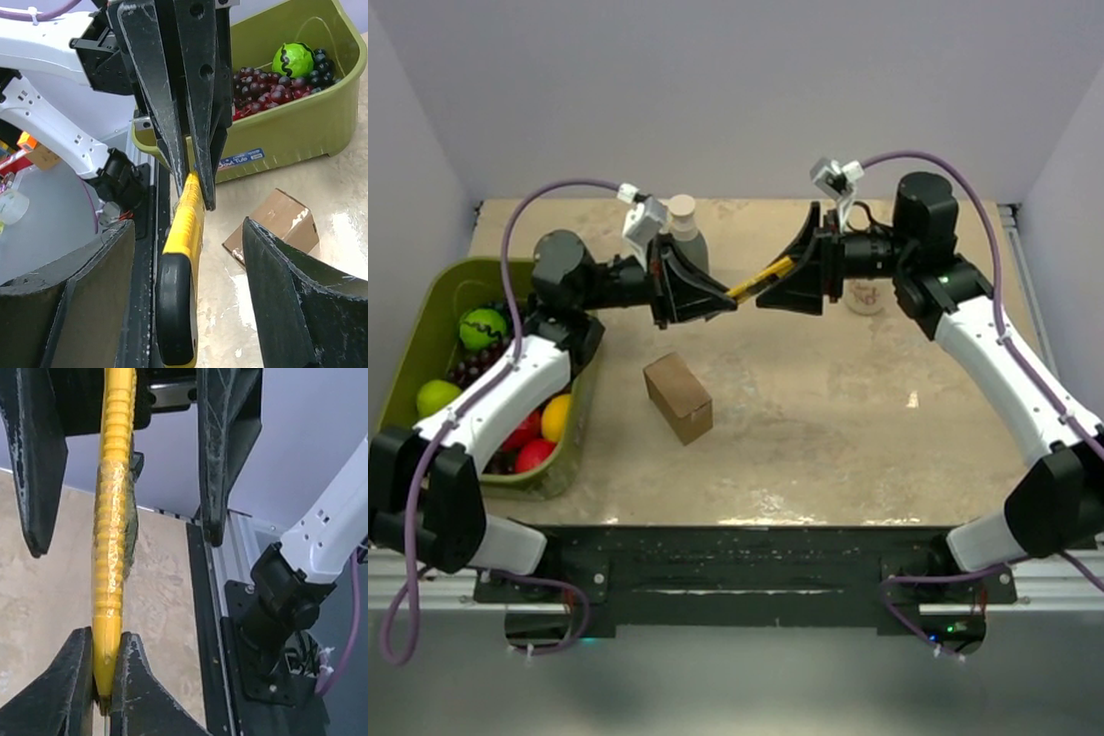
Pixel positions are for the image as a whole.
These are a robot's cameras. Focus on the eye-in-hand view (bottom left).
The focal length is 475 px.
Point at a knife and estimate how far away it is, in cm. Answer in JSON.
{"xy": [116, 510], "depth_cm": 13.7}
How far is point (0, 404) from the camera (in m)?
0.156
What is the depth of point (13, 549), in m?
0.630
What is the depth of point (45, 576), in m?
0.613
